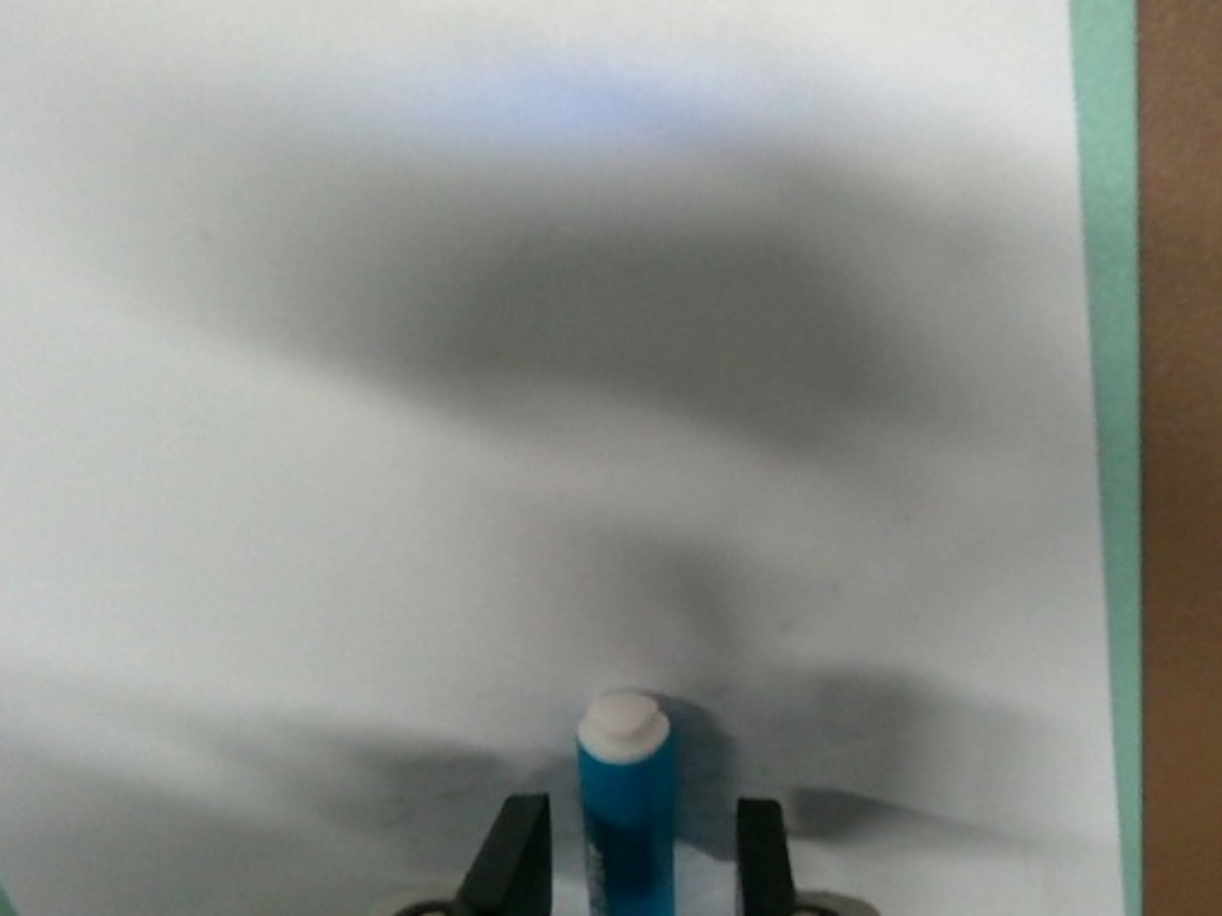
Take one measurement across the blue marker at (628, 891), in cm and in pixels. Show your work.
Real span ≈ 1.4 cm
Edges: (590, 892), (672, 891)
Span in the image = sqrt((672 - 590)^2 + (892 - 891)^2) = 82 px
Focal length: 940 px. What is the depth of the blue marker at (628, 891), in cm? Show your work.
Distance from the camera = focal length * real span / span in the image = 940 * 1.4 / 82 = 16.0 cm
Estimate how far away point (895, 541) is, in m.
0.150
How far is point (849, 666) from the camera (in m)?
0.158
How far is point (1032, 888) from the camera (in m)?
0.175
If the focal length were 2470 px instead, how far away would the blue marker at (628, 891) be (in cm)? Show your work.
Distance from the camera = focal length * real span / span in the image = 2470 * 1.4 / 82 = 42.2 cm
